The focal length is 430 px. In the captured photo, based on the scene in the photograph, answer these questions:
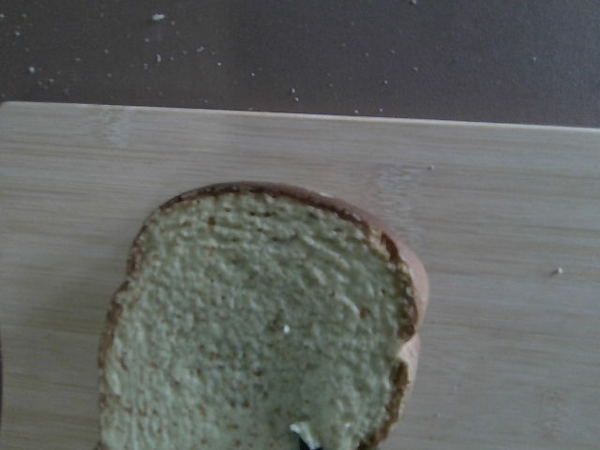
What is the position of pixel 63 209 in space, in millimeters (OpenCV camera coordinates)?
(-94, -6, 171)

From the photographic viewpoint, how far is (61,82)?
0.188 m

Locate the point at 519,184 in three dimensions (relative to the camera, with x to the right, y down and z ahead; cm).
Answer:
(7.9, -1.4, 15.6)

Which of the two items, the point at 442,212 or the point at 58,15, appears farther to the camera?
the point at 58,15

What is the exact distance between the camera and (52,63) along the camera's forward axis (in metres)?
0.188

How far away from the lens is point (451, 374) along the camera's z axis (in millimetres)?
156

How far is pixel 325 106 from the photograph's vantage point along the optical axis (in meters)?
0.175

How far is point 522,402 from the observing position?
154 mm

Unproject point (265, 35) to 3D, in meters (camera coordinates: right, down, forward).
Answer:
(-0.014, -0.077, 0.177)

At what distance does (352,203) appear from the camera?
160 mm

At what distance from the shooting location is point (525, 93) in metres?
0.166

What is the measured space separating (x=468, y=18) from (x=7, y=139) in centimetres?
18.8

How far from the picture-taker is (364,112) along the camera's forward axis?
17.4 cm

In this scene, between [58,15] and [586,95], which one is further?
[58,15]

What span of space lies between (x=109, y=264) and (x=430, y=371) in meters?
0.128

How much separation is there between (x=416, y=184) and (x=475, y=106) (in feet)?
0.136

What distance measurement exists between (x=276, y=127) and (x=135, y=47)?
74 mm

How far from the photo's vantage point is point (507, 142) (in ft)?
0.511

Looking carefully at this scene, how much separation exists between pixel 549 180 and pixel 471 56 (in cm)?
5.6

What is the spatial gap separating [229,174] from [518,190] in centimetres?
10.6
